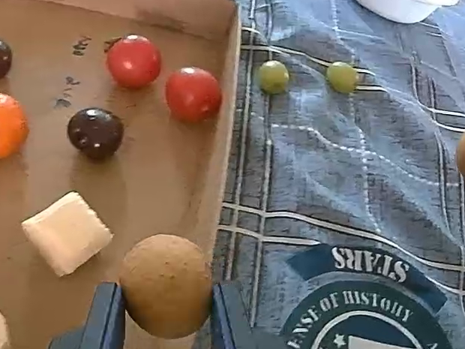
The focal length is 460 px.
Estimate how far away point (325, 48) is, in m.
0.340
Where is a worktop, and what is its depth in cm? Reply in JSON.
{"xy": [377, 166], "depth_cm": 28.2}
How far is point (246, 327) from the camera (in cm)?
9.8
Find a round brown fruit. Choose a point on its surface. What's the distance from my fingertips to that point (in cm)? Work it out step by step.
Where the fingertips would meet: pixel (164, 298), depth: about 13.1 cm
Round brown fruit: pixel (166, 293), depth: about 11.4 cm
Forward = object depth - fingertip depth = 11.4 - 13.1 = -1.7 cm
Right of the fingertips: about 0.0 cm
Down from the fingertips: about -0.5 cm
Distance = sqrt(forward^2 + right^2 + down^2) = sqrt((-1.7)^2 + 0.0^2 + (-0.5)^2) = 1.8 cm
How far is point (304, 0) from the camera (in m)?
0.396
